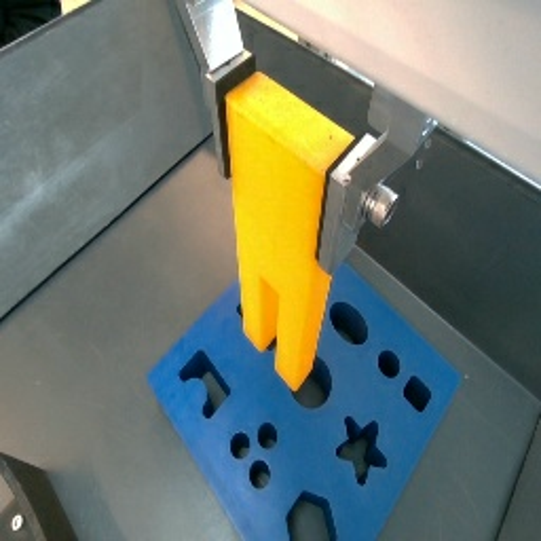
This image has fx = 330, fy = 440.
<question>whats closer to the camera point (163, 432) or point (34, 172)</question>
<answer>point (163, 432)</answer>
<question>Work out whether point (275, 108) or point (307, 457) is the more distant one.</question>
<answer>point (307, 457)</answer>
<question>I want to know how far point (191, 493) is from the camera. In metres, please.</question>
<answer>0.335</answer>
